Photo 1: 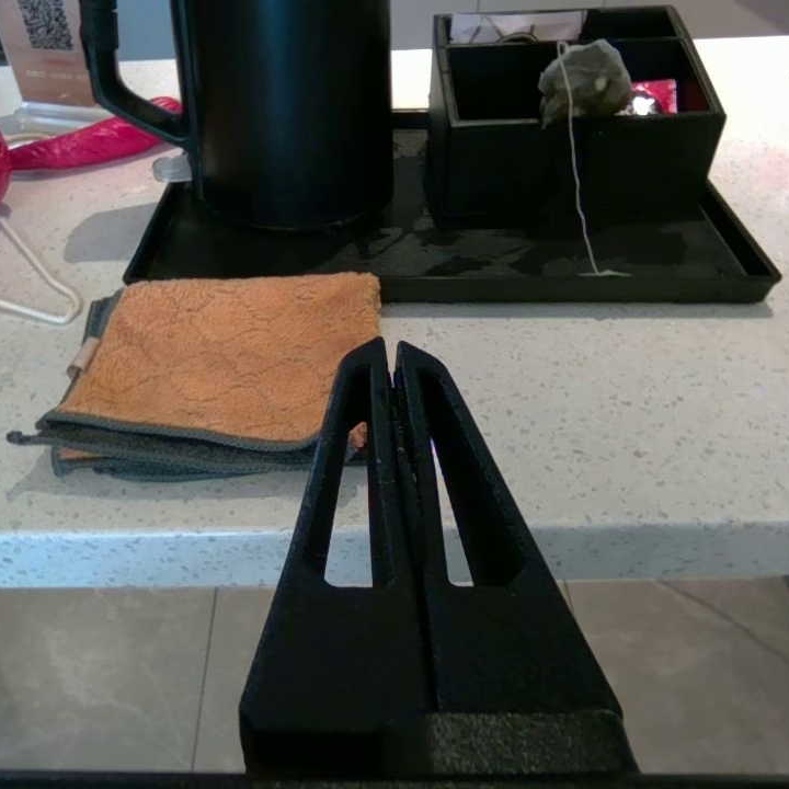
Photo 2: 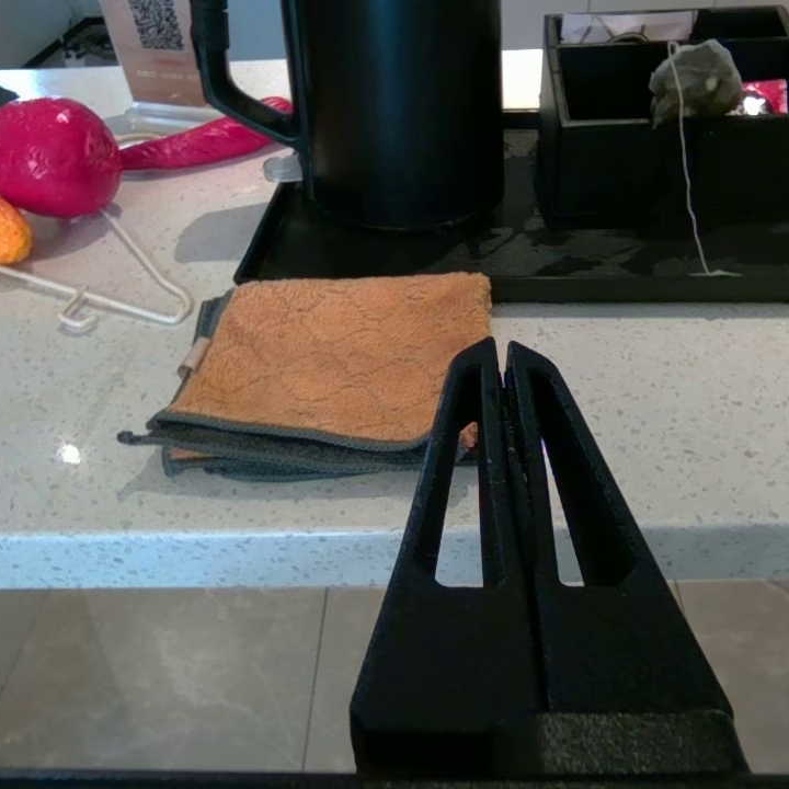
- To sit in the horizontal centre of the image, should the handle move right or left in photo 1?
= right
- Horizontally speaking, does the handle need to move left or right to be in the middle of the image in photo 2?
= right
